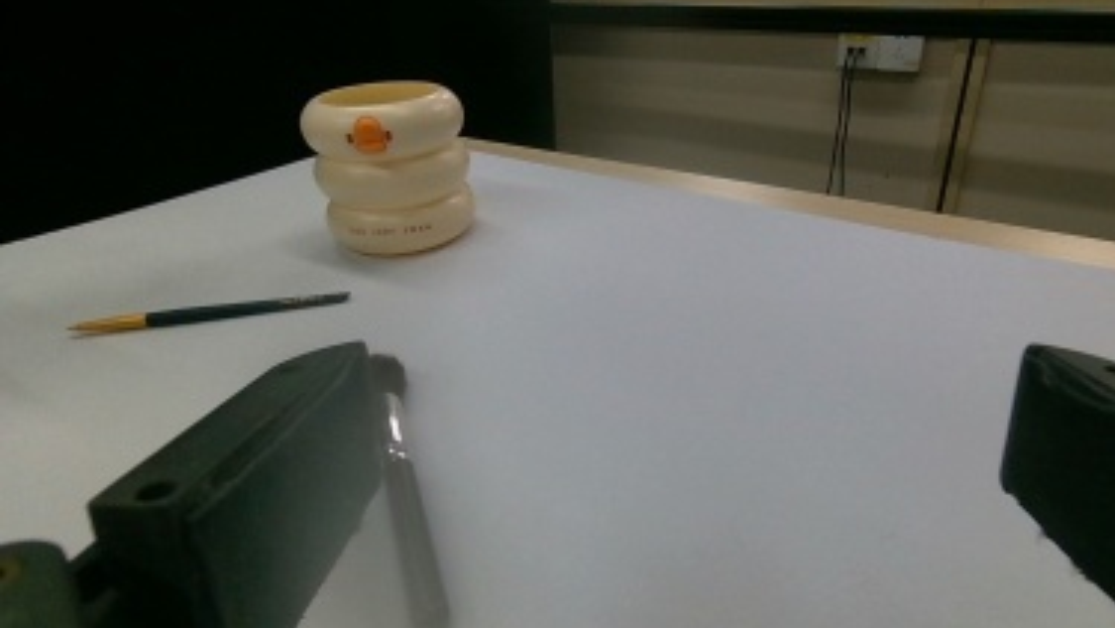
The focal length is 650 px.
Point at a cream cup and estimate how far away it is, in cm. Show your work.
Location: (382, 120)
Opposite edges: (301, 122), (462, 122)
Size in pixels = 462 - 301 = 161 px
Physical size ≈ 9.7 cm
Depth = focal length · physical size / size in pixels = 650 · 9.7 / 161 = 39.2 cm
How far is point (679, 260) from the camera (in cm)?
41.2
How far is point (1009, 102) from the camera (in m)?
1.324
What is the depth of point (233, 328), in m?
0.358
